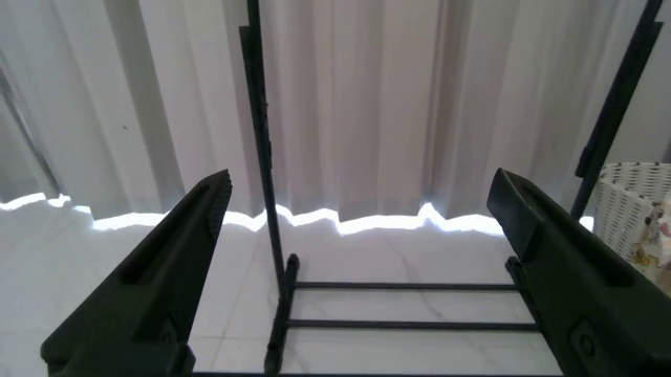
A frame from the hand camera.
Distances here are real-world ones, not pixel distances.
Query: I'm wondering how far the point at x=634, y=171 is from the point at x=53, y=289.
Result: about 156.9 centimeters
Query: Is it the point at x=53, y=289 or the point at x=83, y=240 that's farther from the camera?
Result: the point at x=83, y=240
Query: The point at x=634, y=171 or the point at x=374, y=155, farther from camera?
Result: the point at x=374, y=155
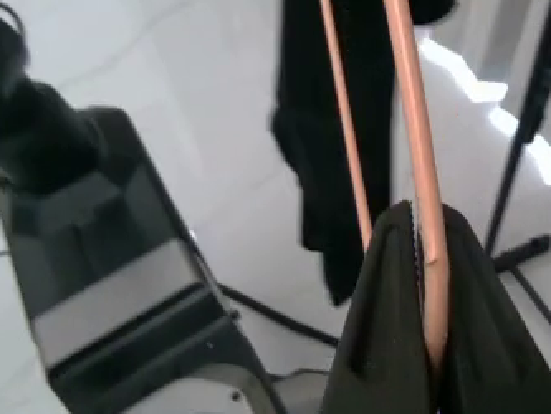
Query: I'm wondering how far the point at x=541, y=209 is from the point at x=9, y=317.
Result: about 133.0 centimeters
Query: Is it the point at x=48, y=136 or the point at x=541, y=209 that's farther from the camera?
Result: the point at x=541, y=209
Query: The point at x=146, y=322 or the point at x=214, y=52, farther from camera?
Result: the point at x=214, y=52
